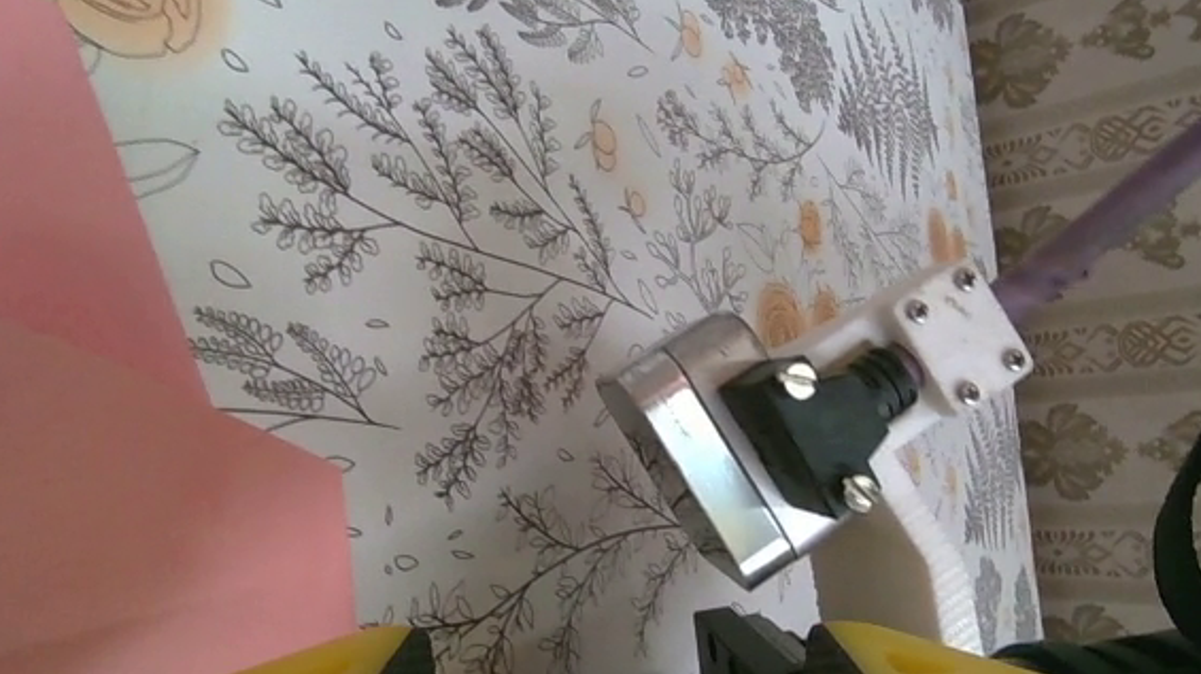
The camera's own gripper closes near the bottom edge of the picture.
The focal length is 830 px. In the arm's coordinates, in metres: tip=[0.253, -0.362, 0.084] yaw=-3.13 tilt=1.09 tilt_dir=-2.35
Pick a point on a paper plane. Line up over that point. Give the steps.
Paper plane: at (66, 483)
Spot straight below the gripper: (281, 627)
Gap right in the image ~ -0.036 m
Gap up in the image ~ 0.021 m
Image right, in the arm's axes = (cos(yaw), sin(yaw)) = (cos(-3.13), sin(-3.13)) = (-1.000, -0.012)
Image up, in the arm's axes = (-sin(yaw), cos(yaw)) = (0.012, -1.000)
Move = gap right * image right + gap up * image up = -0.036 * (-1.000, -0.012) + 0.021 * (0.012, -1.000) = (0.036, -0.021) m
New position = tip + move = (0.253, -0.362) + (0.036, -0.021) = (0.289, -0.383) m
Length of the move = sqrt(0.036**2 + (-0.021)**2) = 0.042 m
Lined up before the move (within 0.02 m)? 0.042 >= 0.02, so no
